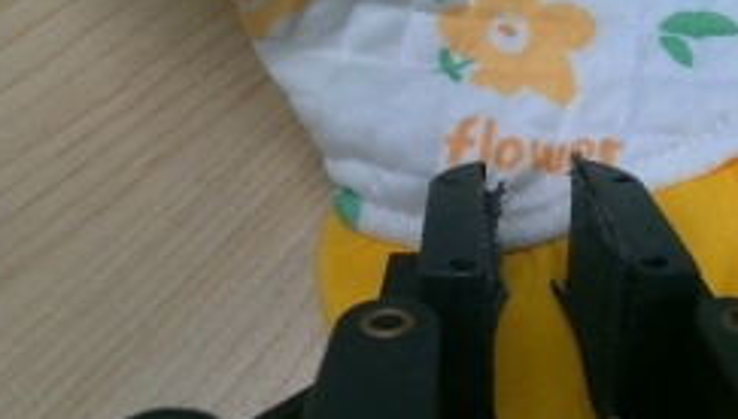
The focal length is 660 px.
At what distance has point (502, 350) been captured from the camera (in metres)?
0.09

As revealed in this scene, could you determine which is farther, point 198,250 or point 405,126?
point 198,250

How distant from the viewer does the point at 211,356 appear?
0.12m

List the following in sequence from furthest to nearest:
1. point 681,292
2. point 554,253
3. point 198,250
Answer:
point 198,250 > point 554,253 > point 681,292

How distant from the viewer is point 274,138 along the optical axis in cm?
13.1

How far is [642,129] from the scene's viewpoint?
0.10 m

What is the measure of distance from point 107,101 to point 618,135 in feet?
0.33

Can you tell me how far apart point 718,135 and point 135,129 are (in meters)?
0.11

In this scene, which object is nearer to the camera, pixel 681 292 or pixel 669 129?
pixel 681 292

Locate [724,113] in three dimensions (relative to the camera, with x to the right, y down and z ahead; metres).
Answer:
(0.055, -0.015, 0.096)

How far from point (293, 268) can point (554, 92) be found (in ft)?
0.18

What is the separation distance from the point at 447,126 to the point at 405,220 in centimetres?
1.6

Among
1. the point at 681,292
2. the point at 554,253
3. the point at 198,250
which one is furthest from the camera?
the point at 198,250

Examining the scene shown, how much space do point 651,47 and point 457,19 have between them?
3.3 centimetres

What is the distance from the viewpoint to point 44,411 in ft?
0.39

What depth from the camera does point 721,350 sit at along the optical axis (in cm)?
6.1

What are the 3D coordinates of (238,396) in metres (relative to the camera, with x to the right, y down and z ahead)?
(-0.021, 0.031, 0.115)

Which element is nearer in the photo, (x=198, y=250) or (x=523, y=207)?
(x=523, y=207)

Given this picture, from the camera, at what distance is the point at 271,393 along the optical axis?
11.5cm

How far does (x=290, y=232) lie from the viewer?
0.12 meters

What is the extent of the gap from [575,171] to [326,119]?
0.04 metres

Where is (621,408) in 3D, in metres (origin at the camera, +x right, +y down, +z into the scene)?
(0.030, 0.024, 0.075)

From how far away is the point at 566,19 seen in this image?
0.348 feet
